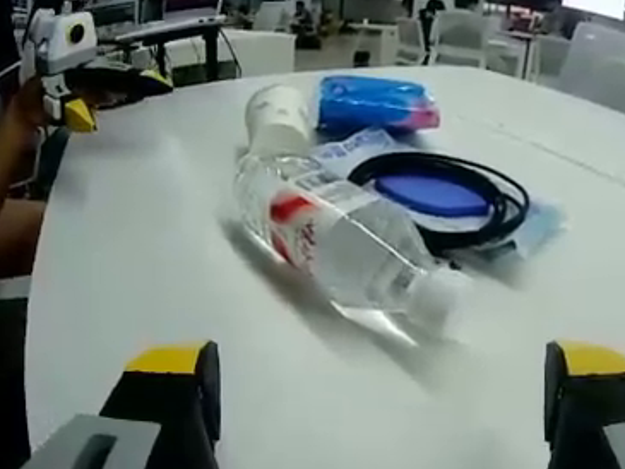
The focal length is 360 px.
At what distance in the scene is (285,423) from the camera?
142mm

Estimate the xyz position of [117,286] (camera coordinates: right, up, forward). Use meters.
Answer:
(-0.127, -0.037, 0.211)

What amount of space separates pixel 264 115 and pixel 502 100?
0.559 metres

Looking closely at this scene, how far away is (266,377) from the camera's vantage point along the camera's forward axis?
0.535ft

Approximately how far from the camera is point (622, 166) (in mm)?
358

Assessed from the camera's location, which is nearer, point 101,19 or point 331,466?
point 331,466

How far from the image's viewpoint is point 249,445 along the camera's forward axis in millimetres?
133

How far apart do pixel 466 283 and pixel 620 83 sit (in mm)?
1130

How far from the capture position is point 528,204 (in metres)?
0.228

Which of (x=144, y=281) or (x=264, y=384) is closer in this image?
(x=264, y=384)

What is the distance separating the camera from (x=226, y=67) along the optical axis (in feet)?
6.073

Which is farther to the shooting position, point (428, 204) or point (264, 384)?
point (428, 204)

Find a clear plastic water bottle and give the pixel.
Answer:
[336, 242]

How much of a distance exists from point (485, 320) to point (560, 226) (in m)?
0.141

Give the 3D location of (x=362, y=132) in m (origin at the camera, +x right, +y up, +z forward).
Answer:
(0.050, 0.105, 0.363)

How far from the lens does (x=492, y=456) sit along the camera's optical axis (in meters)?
0.118

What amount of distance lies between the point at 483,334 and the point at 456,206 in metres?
0.113

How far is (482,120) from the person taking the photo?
0.497 meters
